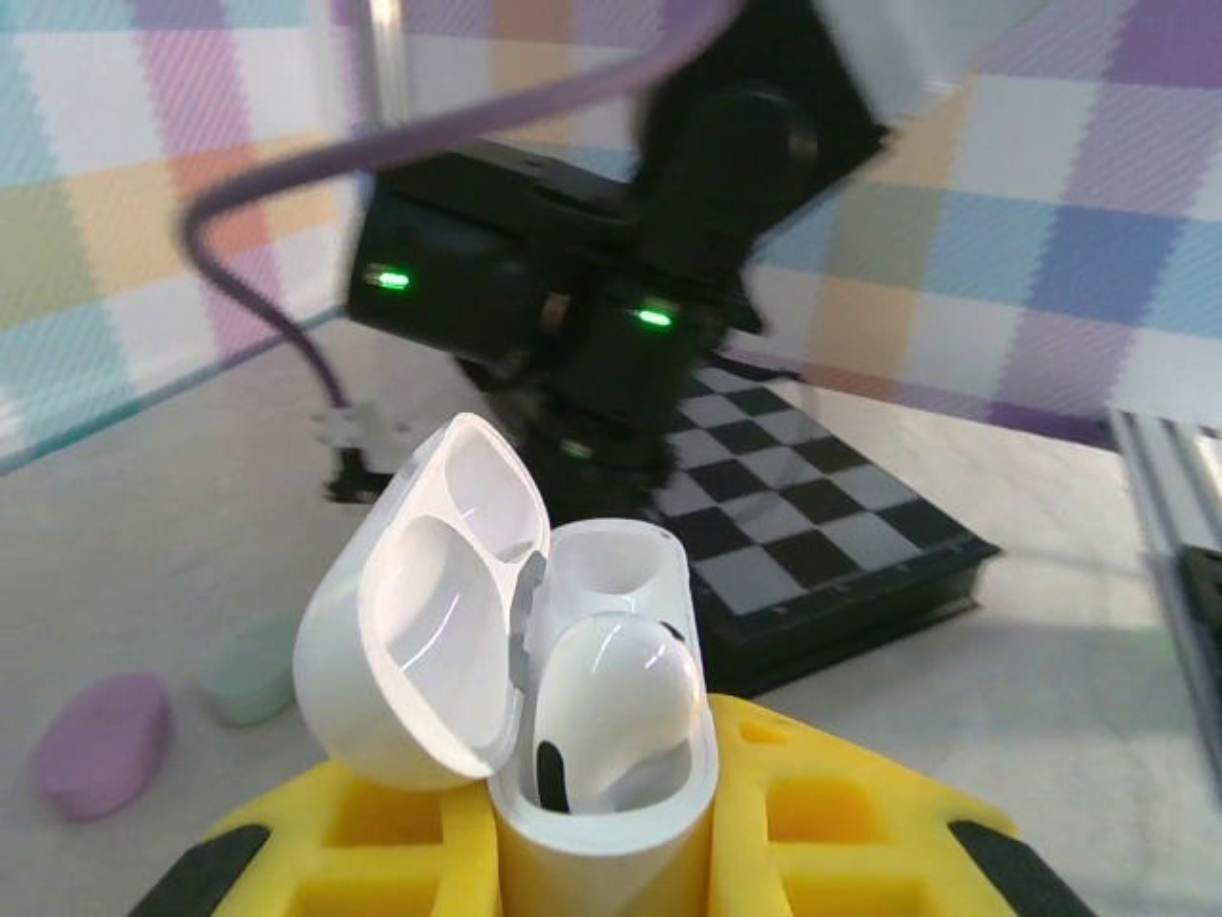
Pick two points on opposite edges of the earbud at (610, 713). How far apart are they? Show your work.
True size ≈ 1.5 cm
Edge pixels: (537, 708), (697, 720)
Size in pixels = √((697 − 537)² + (720 − 708)²) = 160 px
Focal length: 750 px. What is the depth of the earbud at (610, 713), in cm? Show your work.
Distance from the camera = focal length × true size ÷ size in pixels = 750 × 1.5 ÷ 160 = 7.0 cm
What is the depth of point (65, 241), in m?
0.535
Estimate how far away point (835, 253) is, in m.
0.684
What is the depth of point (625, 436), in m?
0.267
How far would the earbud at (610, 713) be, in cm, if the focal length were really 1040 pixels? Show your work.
Distance from the camera = focal length × true size ÷ size in pixels = 1040 × 1.5 ÷ 160 = 9.8 cm
